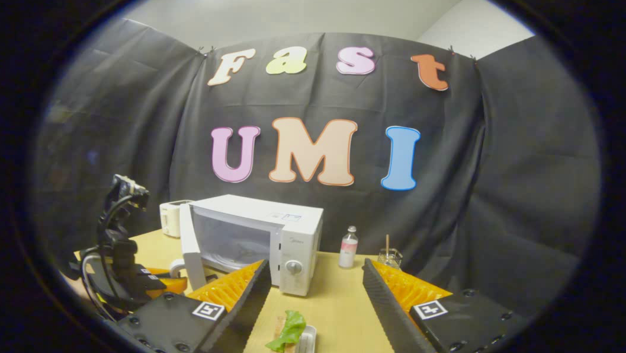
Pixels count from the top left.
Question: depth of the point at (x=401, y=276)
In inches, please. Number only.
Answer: 4.1

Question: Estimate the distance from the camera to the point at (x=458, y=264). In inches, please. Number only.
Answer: 24.5

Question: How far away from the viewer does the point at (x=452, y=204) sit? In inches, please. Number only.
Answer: 27.3

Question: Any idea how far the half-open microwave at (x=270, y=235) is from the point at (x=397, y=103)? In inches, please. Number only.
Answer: 30.3

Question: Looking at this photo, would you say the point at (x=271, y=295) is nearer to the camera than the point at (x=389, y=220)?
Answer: yes

